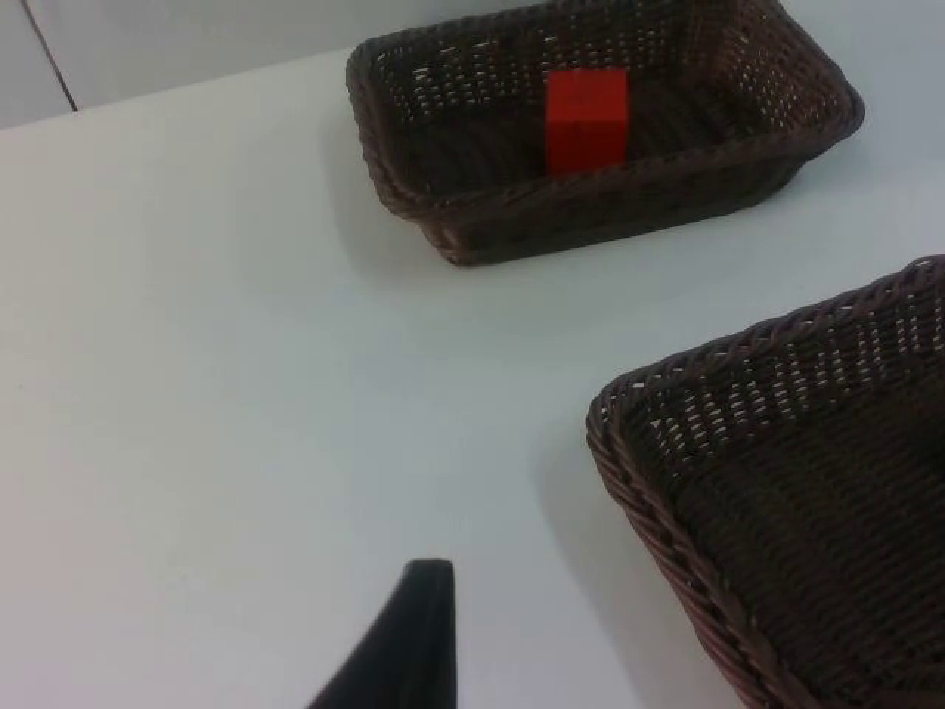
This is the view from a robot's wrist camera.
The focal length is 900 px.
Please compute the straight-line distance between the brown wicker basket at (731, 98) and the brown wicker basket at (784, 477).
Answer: Approx. 12.1in
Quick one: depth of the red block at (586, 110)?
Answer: Approx. 21.6in
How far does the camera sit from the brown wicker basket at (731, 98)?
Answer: Approx. 24.8in
